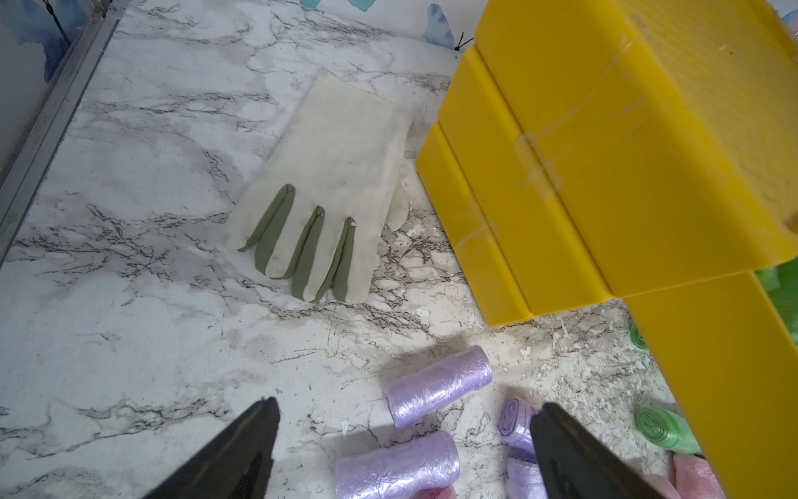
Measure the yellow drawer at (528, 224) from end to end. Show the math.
True size ≈ 19.7 cm
Edges: (451, 83), (574, 307)
Size in pixels = √((574 − 451)² + (307 − 83)²) = 256 px
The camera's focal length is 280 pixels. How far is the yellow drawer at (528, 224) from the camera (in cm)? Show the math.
Distance = focal length × true size ÷ size in pixels = 280 × 19.7 ÷ 256 = 21.5 cm
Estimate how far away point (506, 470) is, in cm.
27.1
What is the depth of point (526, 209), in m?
0.210
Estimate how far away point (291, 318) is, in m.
0.263
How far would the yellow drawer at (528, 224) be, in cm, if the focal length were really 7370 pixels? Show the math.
Distance = focal length × true size ÷ size in pixels = 7370 × 19.7 ÷ 256 = 567.1 cm
